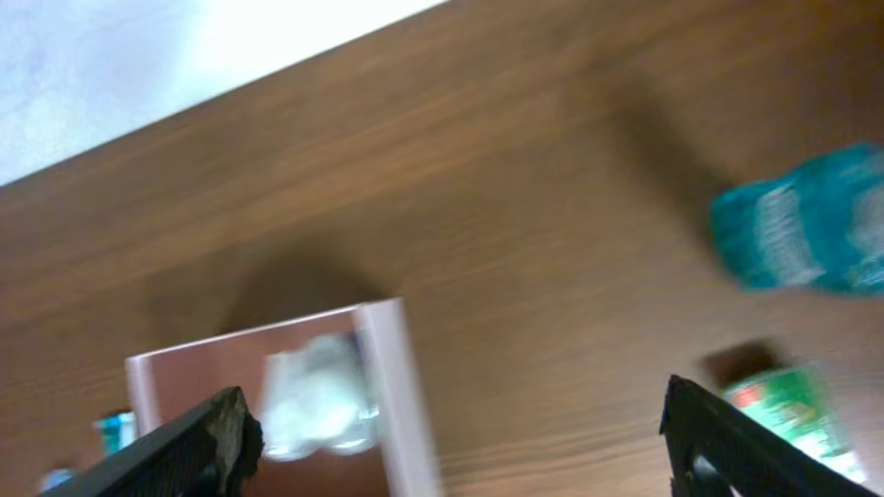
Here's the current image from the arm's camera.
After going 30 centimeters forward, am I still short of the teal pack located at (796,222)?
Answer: no
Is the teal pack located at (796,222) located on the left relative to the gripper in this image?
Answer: no
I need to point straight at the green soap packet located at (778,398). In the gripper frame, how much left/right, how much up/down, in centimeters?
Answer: right by 24.0 centimeters / down by 15.7 centimeters
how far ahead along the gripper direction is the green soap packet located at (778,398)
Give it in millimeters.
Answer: 172 millimeters
